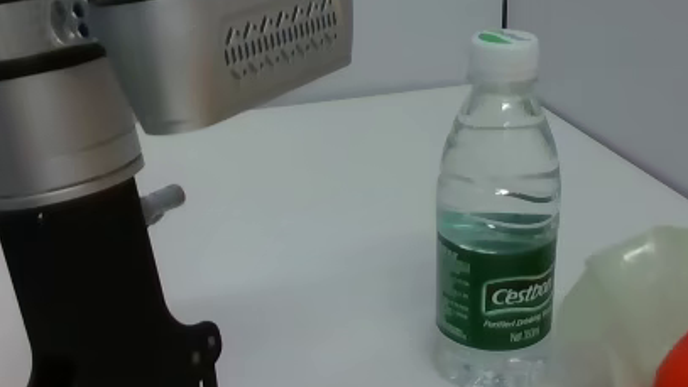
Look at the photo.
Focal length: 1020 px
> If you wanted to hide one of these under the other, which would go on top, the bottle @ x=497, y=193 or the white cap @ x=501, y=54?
the bottle
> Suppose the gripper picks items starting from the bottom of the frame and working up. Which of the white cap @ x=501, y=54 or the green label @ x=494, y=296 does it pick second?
the white cap
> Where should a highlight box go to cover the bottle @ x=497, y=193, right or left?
right
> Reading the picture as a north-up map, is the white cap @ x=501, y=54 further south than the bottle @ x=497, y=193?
no
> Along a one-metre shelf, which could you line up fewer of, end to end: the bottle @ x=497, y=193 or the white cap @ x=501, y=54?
the bottle
